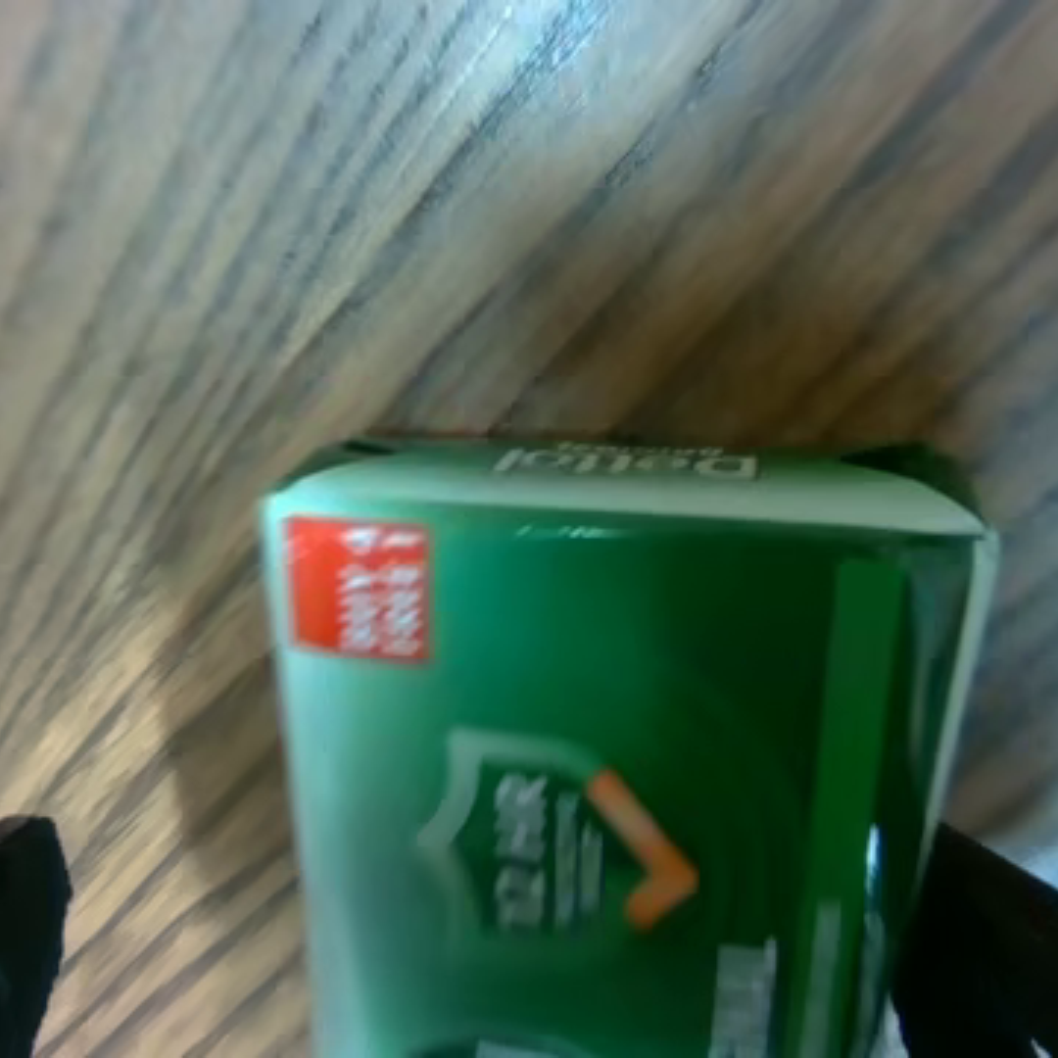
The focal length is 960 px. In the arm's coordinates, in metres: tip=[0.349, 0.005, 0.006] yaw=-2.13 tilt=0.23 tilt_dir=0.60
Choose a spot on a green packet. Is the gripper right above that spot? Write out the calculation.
Green packet: pixel (624, 659)
Where the gripper would land: (453, 875)
Error right in the picture ≈ 0.015 m
Error up in the picture ≈ 0.033 m
Picture right, in the arm's axes = (cos(yaw), sin(yaw)) = (cos(-2.13), sin(-2.13)) = (-0.531, -0.848)
Picture up, in the arm's axes = (-sin(yaw), cos(yaw)) = (0.848, -0.531)
Move = error right × picture right + error up × picture up = 0.015 × (-0.531, -0.848) + 0.033 × (0.848, -0.531) = (0.020, -0.030) m
Target = tip + move = (0.349, 0.005) + (0.020, -0.030) = (0.369, -0.025) m
Length of the move = √(0.020² + (-0.030)²) = 0.036 m
Lined up (within 0.02 m)? 0.036 ≥ 0.02, so no
